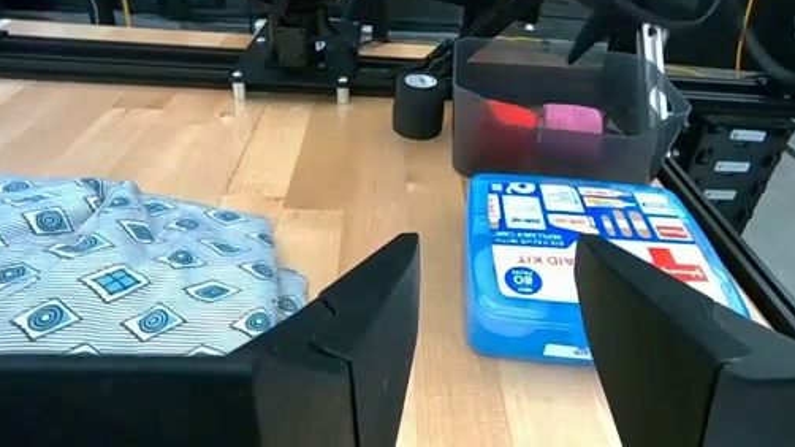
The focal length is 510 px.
The black tape roll seen at <422, 103>, relative to the gripper: left side or right side? left
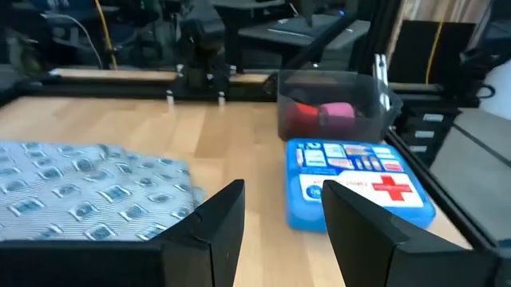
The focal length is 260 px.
The cloth seen at <80, 191>, relative to the gripper: left side or right side? left
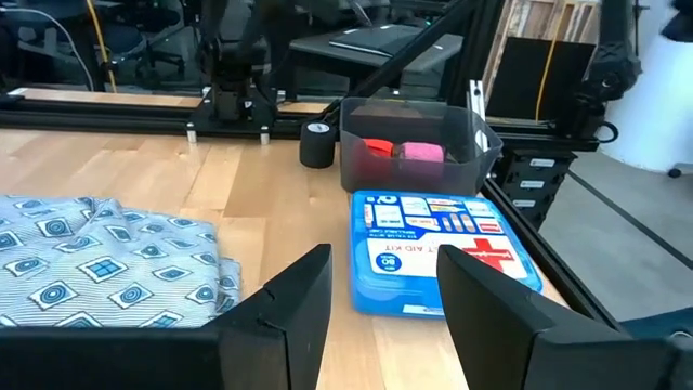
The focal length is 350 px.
The grey tray seen at <417, 153>, relative to the gripper: left side or right side? right
